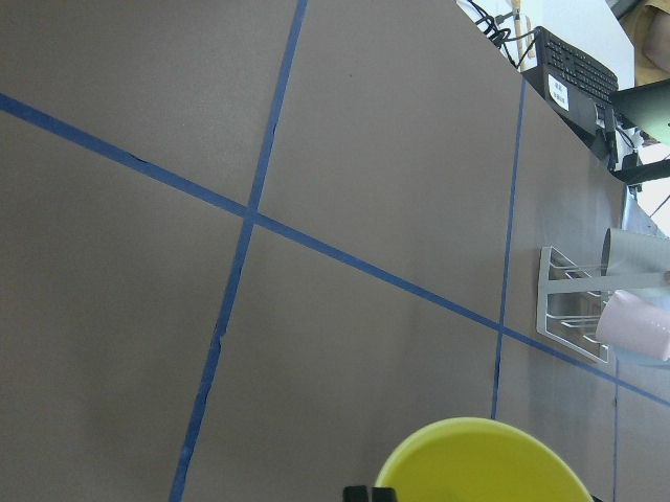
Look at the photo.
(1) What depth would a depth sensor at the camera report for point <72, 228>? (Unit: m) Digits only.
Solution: 0.311
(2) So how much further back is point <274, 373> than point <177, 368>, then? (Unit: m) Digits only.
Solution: 0.053
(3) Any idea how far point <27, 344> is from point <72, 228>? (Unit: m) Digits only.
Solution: 0.075
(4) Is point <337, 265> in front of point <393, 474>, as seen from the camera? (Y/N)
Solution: N
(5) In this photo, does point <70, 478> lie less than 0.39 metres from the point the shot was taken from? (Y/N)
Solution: Y
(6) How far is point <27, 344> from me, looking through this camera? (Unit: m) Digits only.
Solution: 0.289
